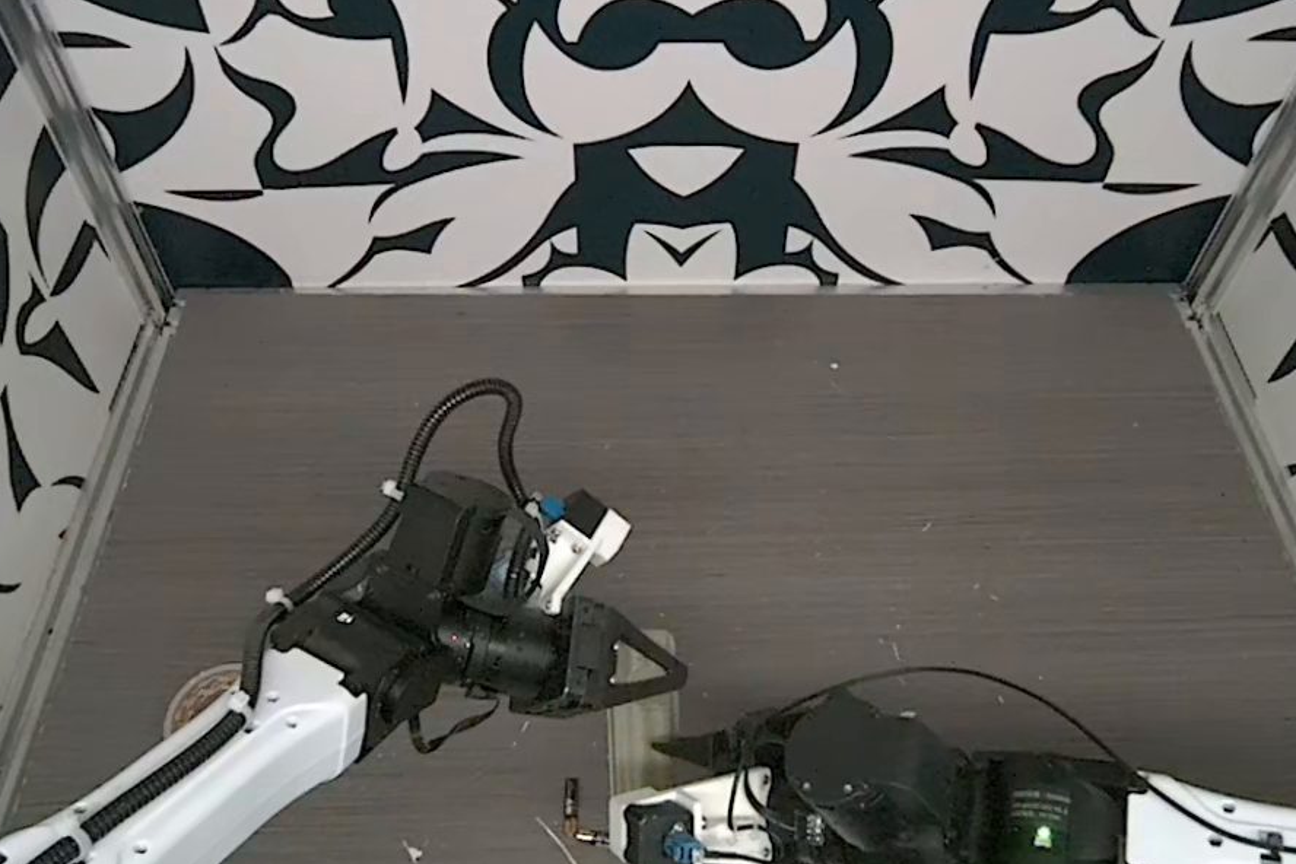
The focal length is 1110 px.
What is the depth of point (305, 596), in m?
0.642
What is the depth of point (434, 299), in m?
1.256
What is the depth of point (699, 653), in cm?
95.9
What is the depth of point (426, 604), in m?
0.642
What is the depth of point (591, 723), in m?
0.916
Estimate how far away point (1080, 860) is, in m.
0.512
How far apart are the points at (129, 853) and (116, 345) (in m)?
0.898
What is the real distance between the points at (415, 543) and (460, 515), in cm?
3.3
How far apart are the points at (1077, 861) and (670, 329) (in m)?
0.801
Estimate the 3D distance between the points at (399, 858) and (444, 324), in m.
0.577
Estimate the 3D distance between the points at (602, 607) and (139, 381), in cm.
74.7
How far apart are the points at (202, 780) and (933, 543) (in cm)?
71.5
